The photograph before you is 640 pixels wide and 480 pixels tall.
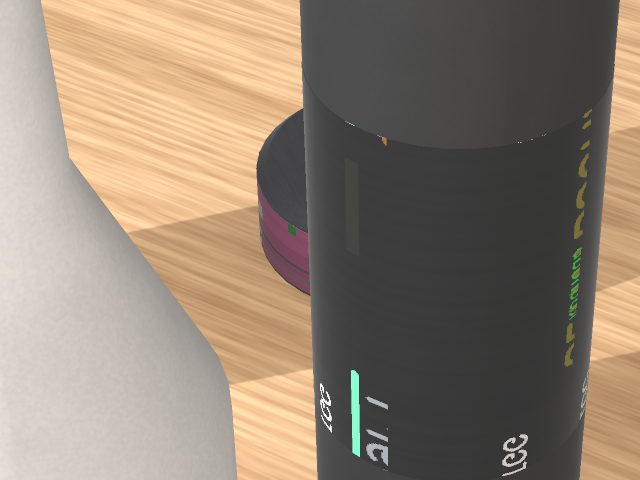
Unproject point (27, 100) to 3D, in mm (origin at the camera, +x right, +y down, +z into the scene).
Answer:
(-42, -20, 283)

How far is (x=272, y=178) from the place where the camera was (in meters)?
0.633

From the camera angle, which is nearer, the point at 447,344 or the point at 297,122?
the point at 447,344

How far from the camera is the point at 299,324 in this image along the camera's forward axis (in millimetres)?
631

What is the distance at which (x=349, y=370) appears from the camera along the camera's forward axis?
0.511m

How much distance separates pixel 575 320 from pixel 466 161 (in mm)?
71

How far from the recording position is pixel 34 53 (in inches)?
11.09

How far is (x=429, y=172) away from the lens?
456 millimetres

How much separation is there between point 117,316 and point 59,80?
0.444 m

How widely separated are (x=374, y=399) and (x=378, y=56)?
0.108m

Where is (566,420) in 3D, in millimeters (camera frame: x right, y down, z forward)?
(66, 48, 526)

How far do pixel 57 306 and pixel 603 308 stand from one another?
1.181 feet

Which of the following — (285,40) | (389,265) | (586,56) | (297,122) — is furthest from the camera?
(285,40)

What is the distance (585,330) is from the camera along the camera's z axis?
1.686 feet

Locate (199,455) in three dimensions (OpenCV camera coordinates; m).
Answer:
(-0.020, 0.035, 0.321)

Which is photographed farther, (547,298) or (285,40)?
(285,40)

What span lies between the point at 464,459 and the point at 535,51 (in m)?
0.126

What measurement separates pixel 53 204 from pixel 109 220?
0.059ft

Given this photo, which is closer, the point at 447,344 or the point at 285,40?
the point at 447,344

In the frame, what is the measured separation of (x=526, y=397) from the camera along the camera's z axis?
50.7cm

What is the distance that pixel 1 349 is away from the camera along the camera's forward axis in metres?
0.295

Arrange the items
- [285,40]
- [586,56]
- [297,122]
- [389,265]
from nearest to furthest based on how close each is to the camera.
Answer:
1. [586,56]
2. [389,265]
3. [297,122]
4. [285,40]

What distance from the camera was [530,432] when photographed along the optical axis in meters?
0.516
